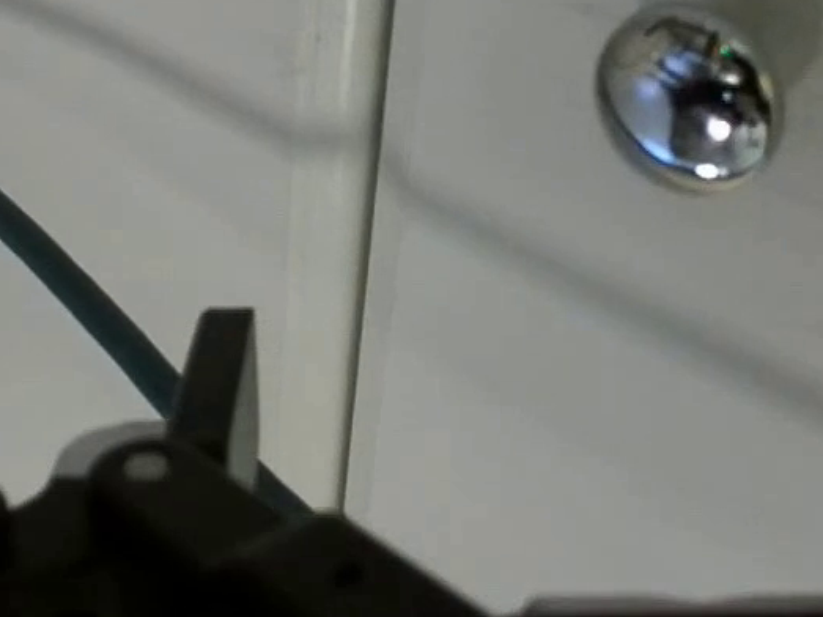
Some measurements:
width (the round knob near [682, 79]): 2.7 cm
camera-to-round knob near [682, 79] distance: 18.8 cm
